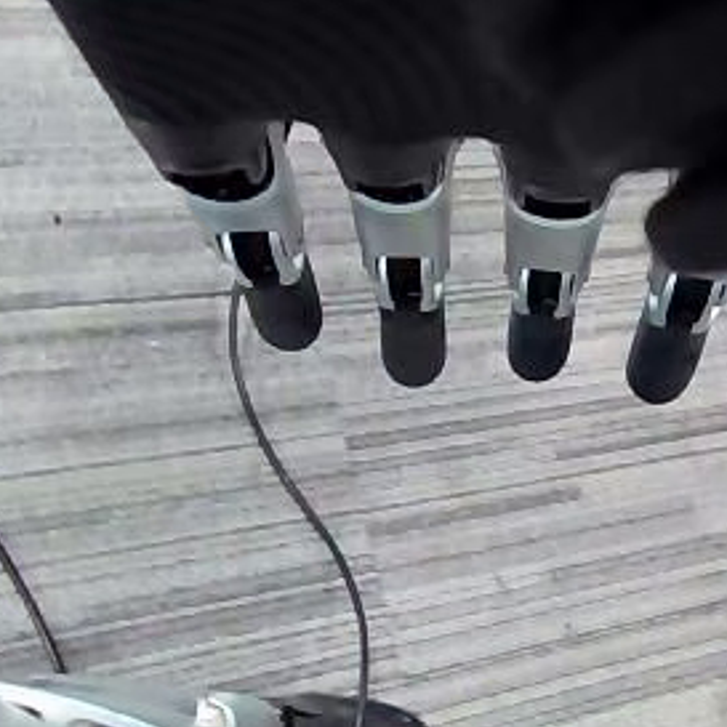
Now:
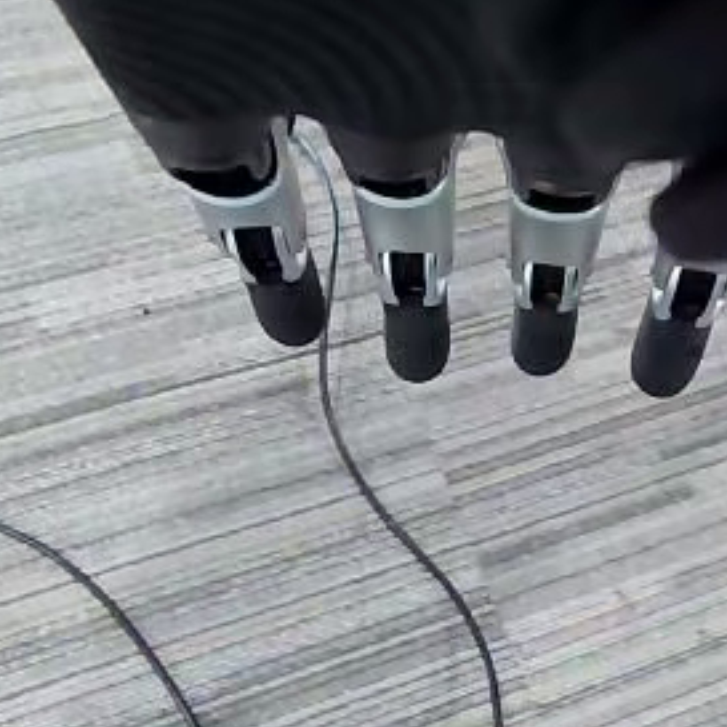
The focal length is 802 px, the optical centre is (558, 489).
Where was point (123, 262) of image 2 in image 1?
[40, 164]
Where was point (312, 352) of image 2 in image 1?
[228, 297]
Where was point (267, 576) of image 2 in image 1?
[150, 512]
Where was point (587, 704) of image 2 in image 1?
[452, 680]
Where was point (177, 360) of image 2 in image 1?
[83, 277]
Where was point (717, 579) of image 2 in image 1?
[592, 578]
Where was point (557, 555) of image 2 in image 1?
[445, 534]
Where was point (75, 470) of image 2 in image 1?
out of view
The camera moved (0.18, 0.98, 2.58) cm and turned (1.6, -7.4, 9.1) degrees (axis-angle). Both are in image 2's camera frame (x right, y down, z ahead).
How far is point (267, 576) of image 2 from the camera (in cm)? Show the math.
Same point in image 1: (150, 512)
Lens distortion: small
With the camera's turn undone = (150, 512) rotated by (-1.6, 7.4, -9.1) degrees = (282, 586)
Disparity in x = 282 - 267 = 15 px
Pixels from centre = 282 - 558 = -276 px
Depth = (focal length × move right - pixels from centre × move ahead) / disparity = (802 × 0.18 - (-276) × 2.58) / 15 = (144.36 - (-712.08)) / 15 = 856.44 / 15 = 57.1 cm
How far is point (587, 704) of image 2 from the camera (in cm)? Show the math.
Same point in image 1: (452, 680)
Lens distortion: small
With the camera's turn undone = (452, 680) rotated by (-1.6, 7.4, -9.1) degrees = (589, 709)
Disparity in y = 709 - 704 = 5 px, too small to triangulate
Depth ≈ 57.0 cm
